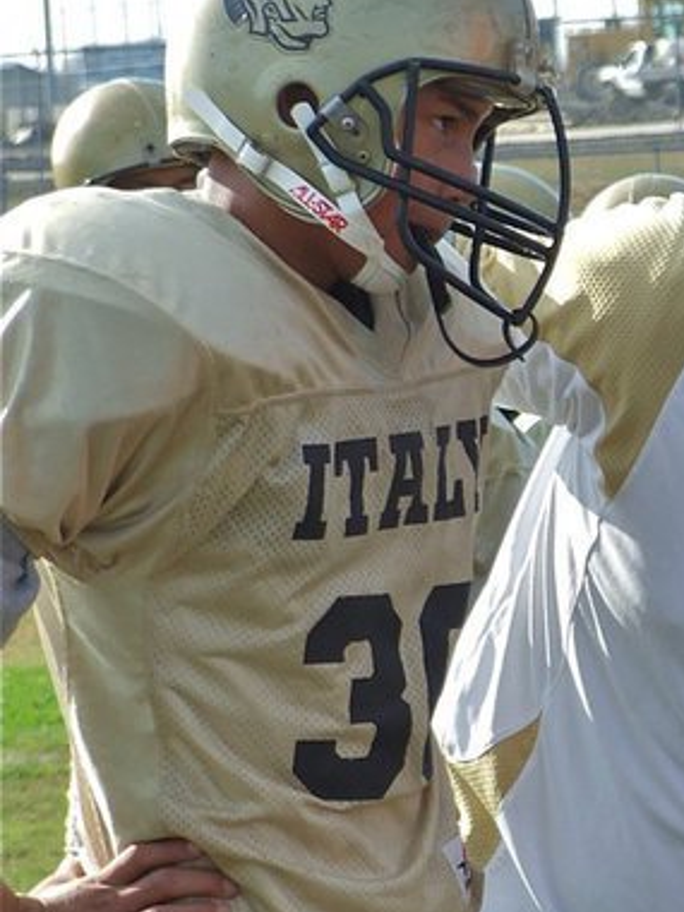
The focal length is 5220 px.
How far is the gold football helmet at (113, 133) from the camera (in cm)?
921.1
